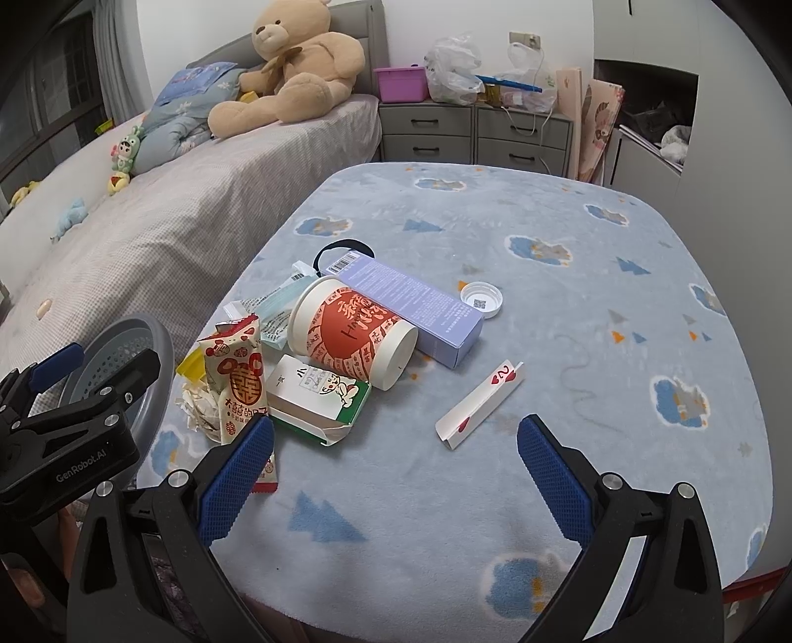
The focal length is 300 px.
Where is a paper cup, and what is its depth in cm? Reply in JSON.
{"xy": [361, 340], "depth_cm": 20.5}
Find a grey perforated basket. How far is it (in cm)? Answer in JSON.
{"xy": [136, 333], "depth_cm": 31.8}
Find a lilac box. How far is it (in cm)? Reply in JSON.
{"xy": [449, 324], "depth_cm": 23.3}
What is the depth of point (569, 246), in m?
0.343
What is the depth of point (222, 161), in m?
0.568
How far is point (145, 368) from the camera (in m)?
0.119
